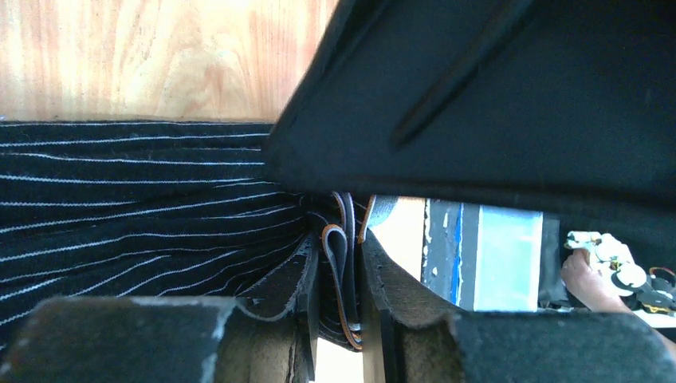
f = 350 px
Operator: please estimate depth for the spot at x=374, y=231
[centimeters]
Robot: 20.0 centimeters, roughly.
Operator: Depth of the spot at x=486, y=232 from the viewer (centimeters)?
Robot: Close to 37.3 centimeters.
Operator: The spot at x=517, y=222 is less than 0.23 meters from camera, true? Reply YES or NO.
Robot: NO
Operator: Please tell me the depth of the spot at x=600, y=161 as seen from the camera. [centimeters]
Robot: Roughly 5.1 centimeters.
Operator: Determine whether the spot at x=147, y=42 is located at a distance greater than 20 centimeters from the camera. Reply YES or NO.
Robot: NO
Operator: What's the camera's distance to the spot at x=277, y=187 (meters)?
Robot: About 0.139 meters.
